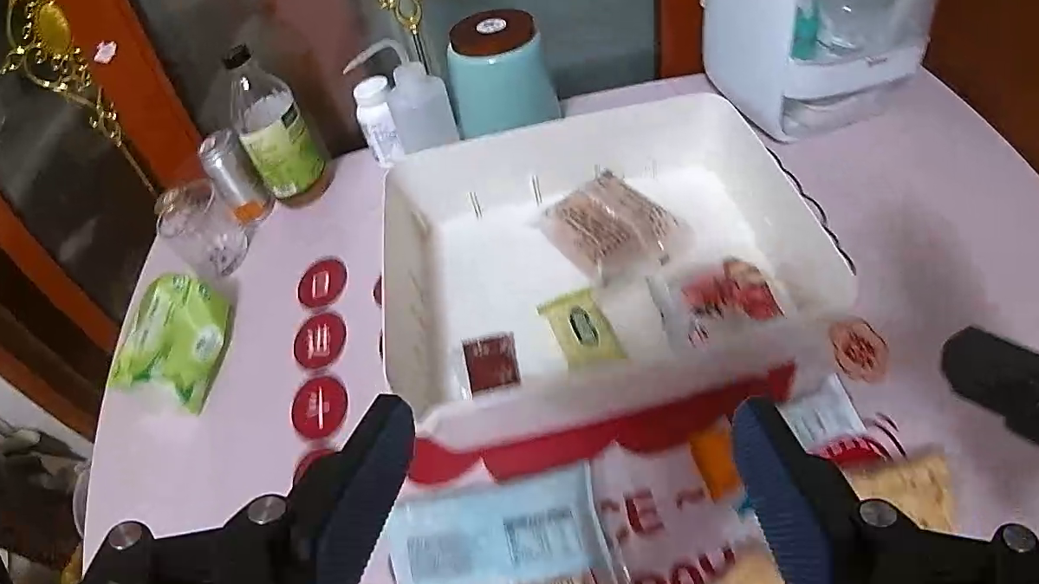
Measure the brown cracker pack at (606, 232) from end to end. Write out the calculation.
Real size ≈ 8.2 cm
Opposite edges: (575, 265), (643, 195)
Size in pixels = sqrt((643 - 575)^2 + (265 - 195)^2) = 98 px
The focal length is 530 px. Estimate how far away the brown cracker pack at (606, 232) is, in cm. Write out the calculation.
Depth = focal length * real size / size in pixels = 530 * 8.2 / 98 = 44.3 cm
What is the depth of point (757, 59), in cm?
47.8
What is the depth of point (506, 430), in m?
0.341
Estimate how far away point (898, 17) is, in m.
0.444
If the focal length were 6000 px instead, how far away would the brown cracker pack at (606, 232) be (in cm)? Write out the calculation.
Depth = focal length * real size / size in pixels = 6000 * 8.2 / 98 = 502.0 cm
